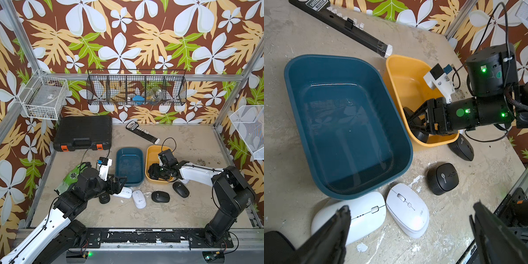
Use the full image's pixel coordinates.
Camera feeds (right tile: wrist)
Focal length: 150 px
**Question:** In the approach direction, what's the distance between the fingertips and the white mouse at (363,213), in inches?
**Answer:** about 3.5in

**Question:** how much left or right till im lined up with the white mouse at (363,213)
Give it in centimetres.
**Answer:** left: 8.1cm

